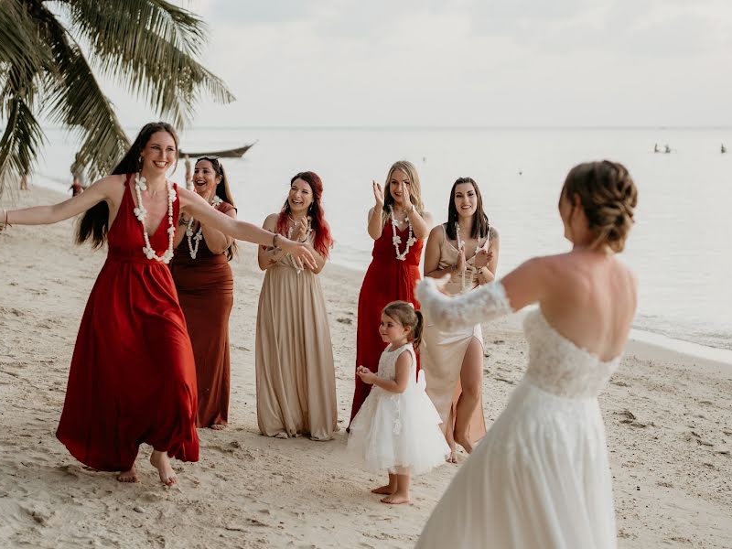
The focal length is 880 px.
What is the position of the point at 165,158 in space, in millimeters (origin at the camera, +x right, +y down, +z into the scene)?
(-1247, -718, 5452)

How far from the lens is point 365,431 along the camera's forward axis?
5.46 metres

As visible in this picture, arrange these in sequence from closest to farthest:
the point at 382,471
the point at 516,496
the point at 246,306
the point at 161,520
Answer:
the point at 516,496 → the point at 161,520 → the point at 382,471 → the point at 246,306

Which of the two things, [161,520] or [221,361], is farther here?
[221,361]

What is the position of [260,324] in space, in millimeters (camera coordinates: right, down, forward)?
(-840, 396, 6988)

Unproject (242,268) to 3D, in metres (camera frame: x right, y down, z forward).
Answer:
(-2.47, -0.12, 17.62)

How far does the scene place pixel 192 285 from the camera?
6.94 meters

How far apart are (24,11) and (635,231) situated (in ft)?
74.7

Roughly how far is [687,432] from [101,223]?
548cm

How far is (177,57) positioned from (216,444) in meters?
8.38

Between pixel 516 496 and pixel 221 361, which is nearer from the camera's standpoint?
pixel 516 496

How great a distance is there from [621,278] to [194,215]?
3.29 m

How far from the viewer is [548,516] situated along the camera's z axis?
3091mm

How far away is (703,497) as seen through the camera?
6330 millimetres

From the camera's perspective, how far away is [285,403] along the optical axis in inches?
269

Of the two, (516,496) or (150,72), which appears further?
(150,72)

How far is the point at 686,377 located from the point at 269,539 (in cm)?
718

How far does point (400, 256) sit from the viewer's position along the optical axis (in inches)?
272

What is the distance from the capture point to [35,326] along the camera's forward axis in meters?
9.71

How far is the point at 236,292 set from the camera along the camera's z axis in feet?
46.8

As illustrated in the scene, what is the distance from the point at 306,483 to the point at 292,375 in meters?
1.28

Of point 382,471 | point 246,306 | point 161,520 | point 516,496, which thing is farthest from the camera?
point 246,306

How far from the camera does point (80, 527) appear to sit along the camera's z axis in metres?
4.60
